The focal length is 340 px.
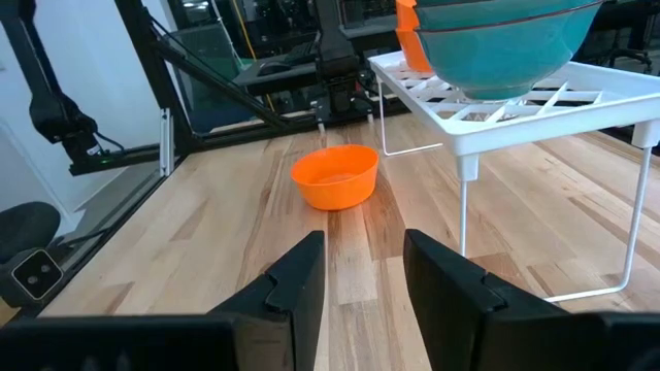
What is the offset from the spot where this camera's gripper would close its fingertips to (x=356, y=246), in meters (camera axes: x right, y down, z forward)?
(0.012, 0.047, 0.252)

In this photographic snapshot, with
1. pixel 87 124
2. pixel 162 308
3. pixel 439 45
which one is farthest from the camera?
pixel 87 124

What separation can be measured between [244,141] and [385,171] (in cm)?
39.4

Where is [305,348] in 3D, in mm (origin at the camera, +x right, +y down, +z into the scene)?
(-6, 36, 73)

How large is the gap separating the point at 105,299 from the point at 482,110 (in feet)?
1.36

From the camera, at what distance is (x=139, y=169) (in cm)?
74.0

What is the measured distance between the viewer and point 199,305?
0.33 meters

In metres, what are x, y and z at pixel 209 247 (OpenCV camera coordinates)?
(-0.155, 0.076, 0.412)

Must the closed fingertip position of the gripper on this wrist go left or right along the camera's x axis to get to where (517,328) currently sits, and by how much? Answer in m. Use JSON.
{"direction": "right", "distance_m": 0.017}

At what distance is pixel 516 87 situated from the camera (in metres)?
0.22

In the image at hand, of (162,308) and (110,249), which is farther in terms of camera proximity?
(110,249)

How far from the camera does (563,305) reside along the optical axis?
25.1cm

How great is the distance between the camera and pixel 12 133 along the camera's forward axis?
2102 mm

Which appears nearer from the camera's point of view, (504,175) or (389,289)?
(389,289)

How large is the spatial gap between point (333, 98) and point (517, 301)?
692 mm

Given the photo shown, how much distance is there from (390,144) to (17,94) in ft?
8.89

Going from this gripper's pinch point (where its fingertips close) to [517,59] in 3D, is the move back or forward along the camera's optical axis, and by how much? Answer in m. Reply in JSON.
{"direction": "forward", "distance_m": 0.092}

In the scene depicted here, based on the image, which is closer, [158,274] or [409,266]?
[409,266]

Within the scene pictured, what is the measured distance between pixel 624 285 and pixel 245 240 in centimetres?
36.7

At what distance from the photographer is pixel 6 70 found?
6.903 feet

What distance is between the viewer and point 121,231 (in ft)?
1.62

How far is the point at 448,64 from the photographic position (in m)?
0.23

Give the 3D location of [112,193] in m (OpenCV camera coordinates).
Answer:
(-1.929, 0.057, 2.871)

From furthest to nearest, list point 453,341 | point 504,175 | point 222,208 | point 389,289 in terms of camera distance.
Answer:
point 222,208
point 504,175
point 389,289
point 453,341

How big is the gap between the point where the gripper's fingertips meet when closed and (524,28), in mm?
166

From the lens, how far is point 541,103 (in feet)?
0.78

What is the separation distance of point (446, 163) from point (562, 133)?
0.31 m
